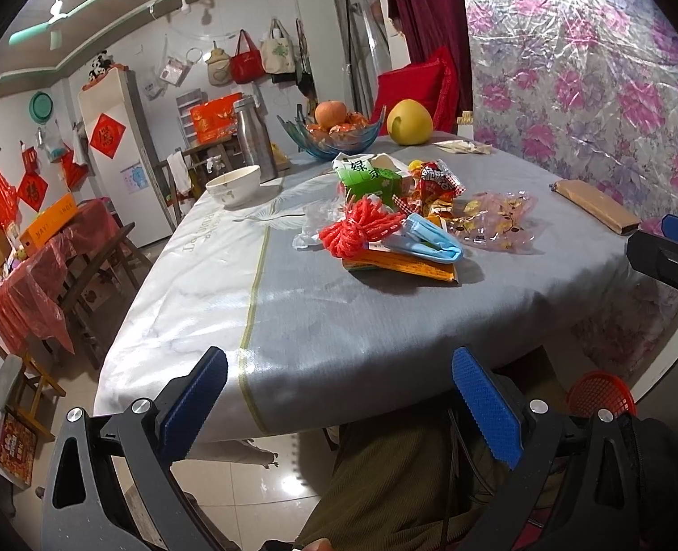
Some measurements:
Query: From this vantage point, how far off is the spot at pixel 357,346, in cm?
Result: around 21 cm
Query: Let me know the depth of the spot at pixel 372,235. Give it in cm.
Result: around 23 cm
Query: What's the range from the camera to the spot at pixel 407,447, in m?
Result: around 0.22 m
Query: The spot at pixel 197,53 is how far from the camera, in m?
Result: around 1.60 m
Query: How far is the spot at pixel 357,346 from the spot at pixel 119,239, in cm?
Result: around 194 cm
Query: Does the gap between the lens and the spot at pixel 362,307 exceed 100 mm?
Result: yes
